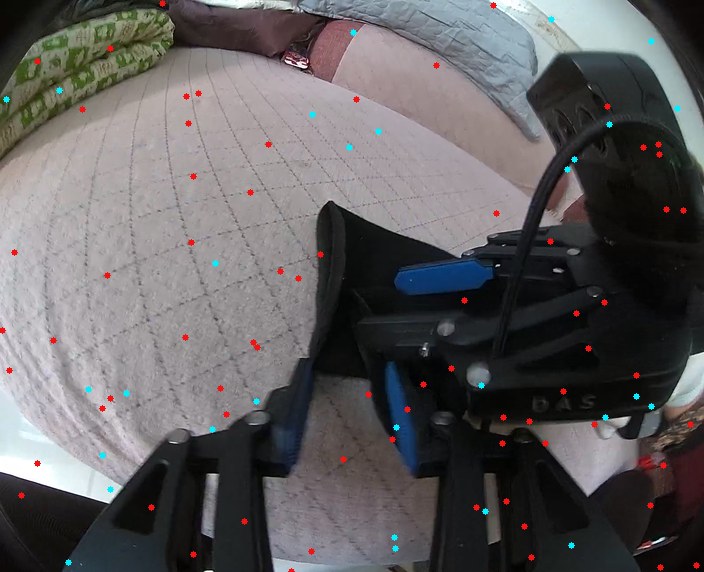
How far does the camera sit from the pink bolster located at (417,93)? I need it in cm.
~49.2 cm
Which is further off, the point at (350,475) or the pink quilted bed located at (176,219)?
the pink quilted bed located at (176,219)
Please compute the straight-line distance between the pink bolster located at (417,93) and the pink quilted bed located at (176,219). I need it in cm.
~61.3 cm
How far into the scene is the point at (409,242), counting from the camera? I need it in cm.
~21.7 cm
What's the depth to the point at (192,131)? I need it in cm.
~19.6 cm
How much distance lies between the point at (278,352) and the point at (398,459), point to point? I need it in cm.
~8.4 cm
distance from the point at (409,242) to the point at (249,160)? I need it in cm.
~15.5 cm
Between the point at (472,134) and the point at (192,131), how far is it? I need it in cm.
~61.7 cm
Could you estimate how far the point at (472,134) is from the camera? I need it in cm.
~53.8 cm
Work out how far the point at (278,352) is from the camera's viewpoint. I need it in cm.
~12.6 cm
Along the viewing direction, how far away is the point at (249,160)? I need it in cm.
~20.2 cm
